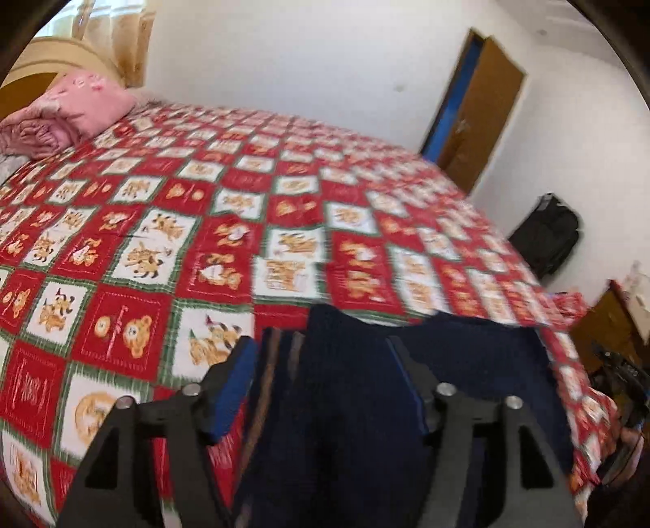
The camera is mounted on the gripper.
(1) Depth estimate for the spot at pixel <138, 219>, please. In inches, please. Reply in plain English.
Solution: The z-distance from the camera to the spot at pixel <138, 219> is 11.0 in.
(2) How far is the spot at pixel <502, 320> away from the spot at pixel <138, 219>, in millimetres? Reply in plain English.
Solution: The distance of the spot at pixel <502, 320> from the spot at pixel <138, 219> is about 605 mm.
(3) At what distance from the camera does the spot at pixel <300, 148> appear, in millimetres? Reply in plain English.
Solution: The spot at pixel <300, 148> appears at a camera distance of 658 mm.
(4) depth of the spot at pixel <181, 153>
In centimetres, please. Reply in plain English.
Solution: Along the camera's viewing axis, the spot at pixel <181, 153> is 45.9 cm out.
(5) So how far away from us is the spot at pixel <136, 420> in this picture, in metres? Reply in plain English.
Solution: In camera coordinates, the spot at pixel <136, 420> has a depth of 0.053 m.
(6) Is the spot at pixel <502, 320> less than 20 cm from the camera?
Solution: no
